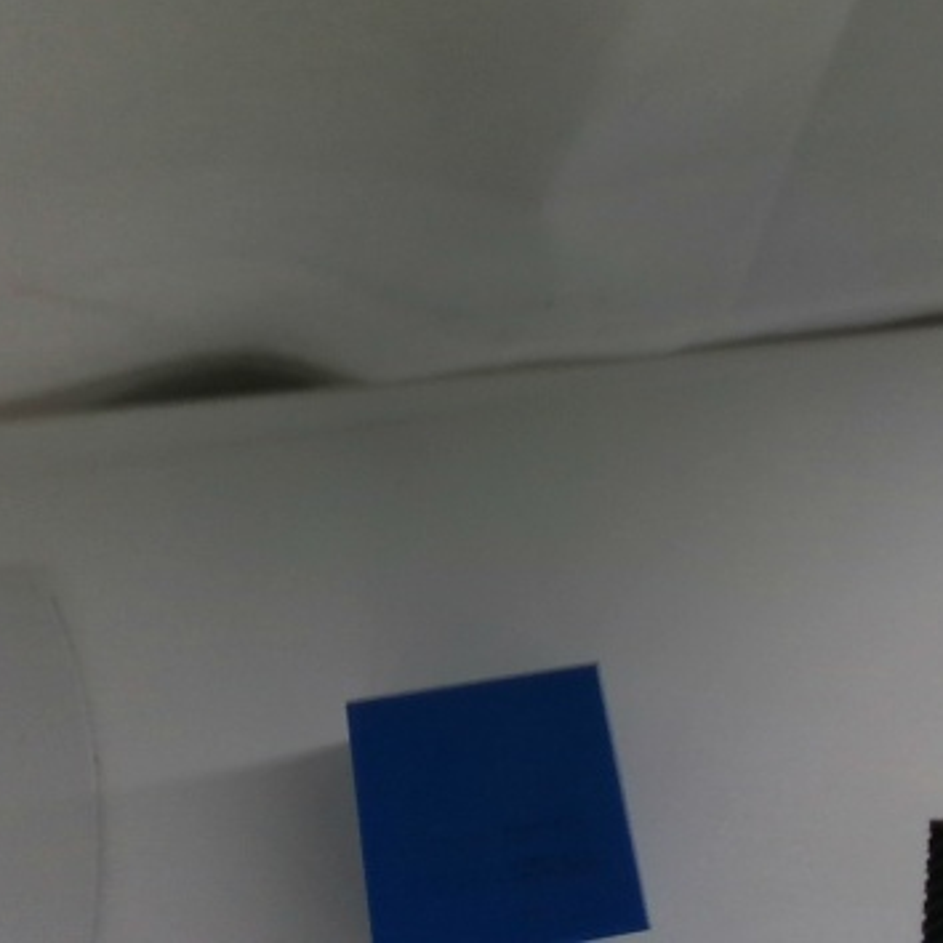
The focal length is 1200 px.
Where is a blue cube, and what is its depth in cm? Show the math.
Pixel: (486, 768)
Edge pixels: (363, 838), (621, 797)
Apparent span = √((621 − 363)² + (838 − 797)²) = 261 px
Physical span ≈ 5.2 cm
Distance = focal length × physical span ÷ apparent span = 1200 × 5.2 ÷ 261 = 23.9 cm
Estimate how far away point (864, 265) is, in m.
0.285
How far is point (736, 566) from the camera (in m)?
0.277
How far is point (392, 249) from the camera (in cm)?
25.1
